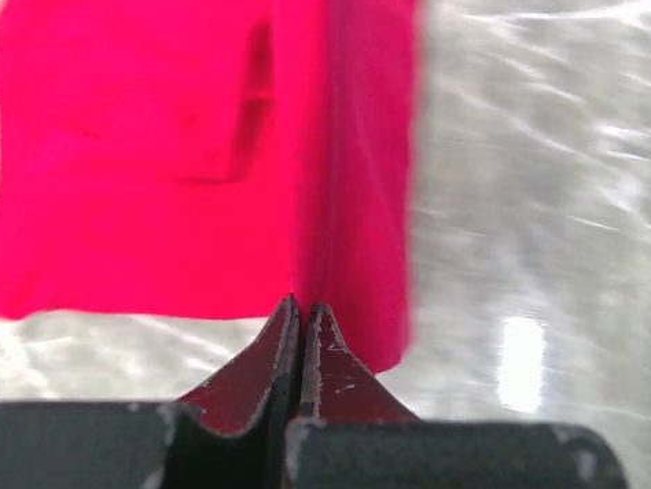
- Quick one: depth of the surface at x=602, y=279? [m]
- About 0.299 metres.
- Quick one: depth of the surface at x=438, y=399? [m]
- About 0.306 metres.
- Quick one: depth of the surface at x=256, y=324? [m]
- About 0.322 metres.
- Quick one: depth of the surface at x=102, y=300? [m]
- About 0.328 metres.
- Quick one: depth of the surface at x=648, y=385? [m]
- About 0.292 metres.
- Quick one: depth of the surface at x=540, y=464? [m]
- About 0.032 metres.
